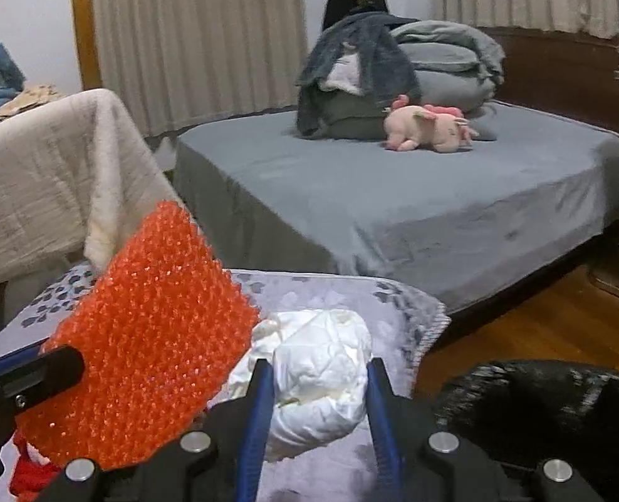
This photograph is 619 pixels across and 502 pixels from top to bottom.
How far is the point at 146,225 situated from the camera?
7.28 inches

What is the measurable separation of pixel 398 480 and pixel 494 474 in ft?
0.066

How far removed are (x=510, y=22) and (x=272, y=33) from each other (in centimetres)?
162.5

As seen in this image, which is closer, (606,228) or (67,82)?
(606,228)

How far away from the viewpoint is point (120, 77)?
6.803ft

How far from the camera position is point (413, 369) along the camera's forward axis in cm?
42.0

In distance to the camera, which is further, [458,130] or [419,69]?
[419,69]

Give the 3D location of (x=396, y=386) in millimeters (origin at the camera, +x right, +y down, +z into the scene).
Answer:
(83, 129, 345)

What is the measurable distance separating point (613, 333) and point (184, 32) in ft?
9.037

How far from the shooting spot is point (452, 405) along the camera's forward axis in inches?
10.43

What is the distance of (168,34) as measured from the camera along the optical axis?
2.095m

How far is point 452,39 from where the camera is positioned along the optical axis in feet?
4.025

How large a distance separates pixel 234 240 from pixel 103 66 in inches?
66.55

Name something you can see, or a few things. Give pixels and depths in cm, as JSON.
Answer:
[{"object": "black bin", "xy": [606, 462], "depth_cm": 24.8}, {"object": "crumpled white paper ball", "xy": [317, 400], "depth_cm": 11.1}]

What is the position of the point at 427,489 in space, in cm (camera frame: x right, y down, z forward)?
(2.3, 4.6, 6.2)

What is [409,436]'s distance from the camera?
0.077 m

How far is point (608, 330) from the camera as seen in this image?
38.48 inches

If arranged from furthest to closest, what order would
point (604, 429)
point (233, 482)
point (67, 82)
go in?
point (67, 82), point (604, 429), point (233, 482)
